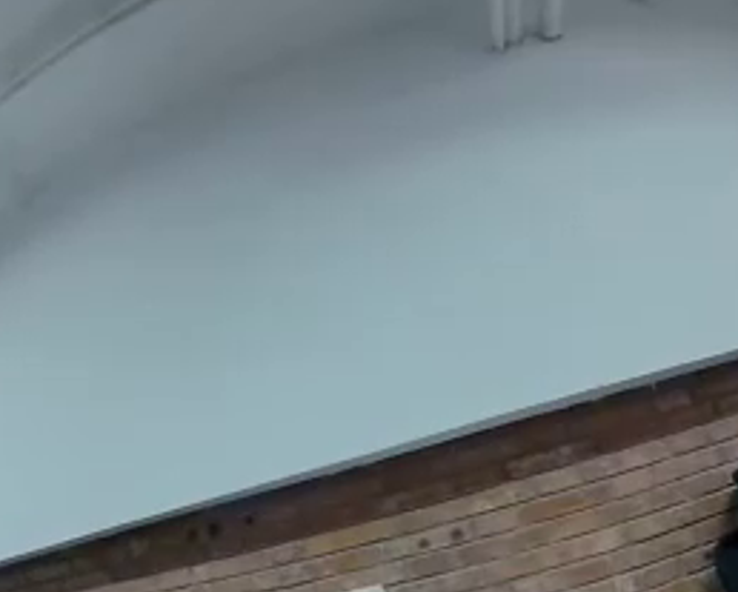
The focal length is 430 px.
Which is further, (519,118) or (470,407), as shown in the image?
(519,118)

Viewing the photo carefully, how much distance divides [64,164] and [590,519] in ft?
8.11

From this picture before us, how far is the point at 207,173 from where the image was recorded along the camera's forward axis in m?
1.58

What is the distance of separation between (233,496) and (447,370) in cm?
61.9

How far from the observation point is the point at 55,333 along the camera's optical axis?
54.05 inches

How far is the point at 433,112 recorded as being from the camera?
1511mm

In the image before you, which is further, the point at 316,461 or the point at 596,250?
the point at 596,250

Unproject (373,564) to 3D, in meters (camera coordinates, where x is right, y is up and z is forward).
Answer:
(0.012, -0.647, 0.910)

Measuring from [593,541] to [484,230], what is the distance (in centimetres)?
85.8

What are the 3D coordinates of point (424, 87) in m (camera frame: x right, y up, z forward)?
(0.191, 0.748, 1.595)

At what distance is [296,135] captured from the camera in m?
1.57

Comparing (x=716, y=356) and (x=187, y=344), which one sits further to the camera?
(x=187, y=344)

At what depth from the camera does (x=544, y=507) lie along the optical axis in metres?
0.91

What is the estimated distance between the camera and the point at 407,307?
1.12m

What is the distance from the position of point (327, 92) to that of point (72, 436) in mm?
1470

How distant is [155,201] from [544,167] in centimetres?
129.7

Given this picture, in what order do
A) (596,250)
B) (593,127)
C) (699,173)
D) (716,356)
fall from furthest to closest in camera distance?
(593,127)
(699,173)
(596,250)
(716,356)

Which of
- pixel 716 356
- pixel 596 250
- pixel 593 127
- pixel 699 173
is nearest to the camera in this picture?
pixel 716 356

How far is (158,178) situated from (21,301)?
727 mm

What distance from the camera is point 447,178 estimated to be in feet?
4.38

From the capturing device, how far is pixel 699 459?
903mm

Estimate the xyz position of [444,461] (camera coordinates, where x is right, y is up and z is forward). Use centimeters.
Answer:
(19.6, -40.8, 102.4)

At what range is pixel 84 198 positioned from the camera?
67.76 inches
